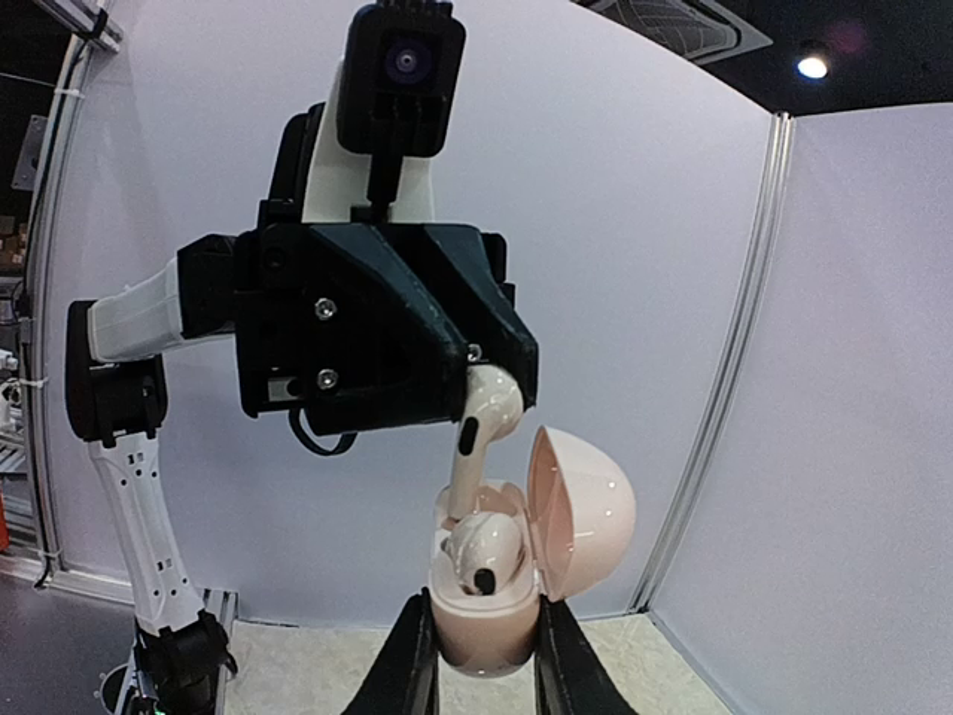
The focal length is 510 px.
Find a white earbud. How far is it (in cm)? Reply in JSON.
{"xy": [484, 550], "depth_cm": 8.2}
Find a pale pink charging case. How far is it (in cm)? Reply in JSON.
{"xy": [577, 520], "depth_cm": 7.9}
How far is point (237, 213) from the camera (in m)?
0.531
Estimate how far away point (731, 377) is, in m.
0.787
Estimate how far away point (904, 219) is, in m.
0.507
